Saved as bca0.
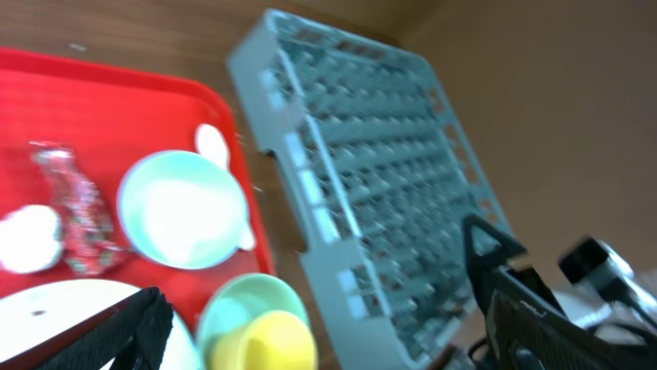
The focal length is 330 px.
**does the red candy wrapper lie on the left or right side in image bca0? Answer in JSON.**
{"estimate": "left"}

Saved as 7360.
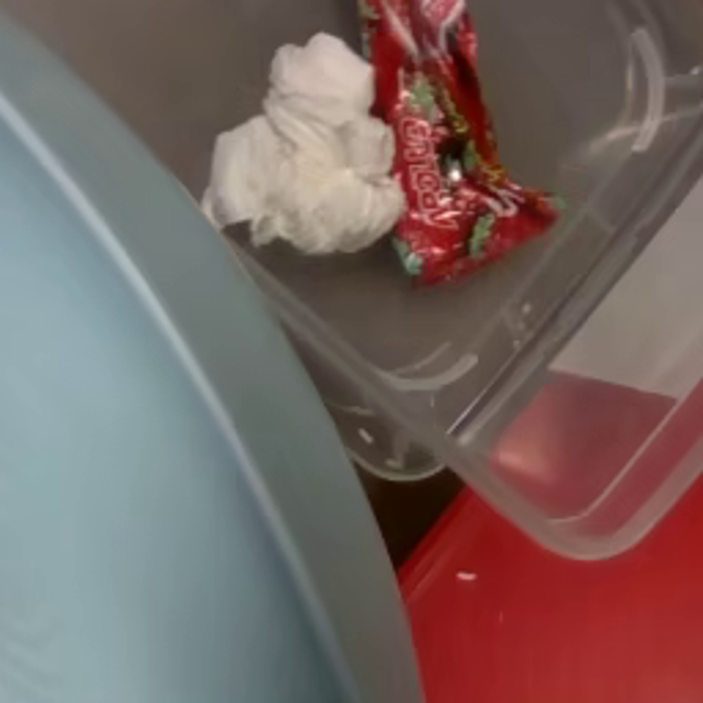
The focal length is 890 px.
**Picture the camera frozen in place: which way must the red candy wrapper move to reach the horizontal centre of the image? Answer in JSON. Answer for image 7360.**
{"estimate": "left"}

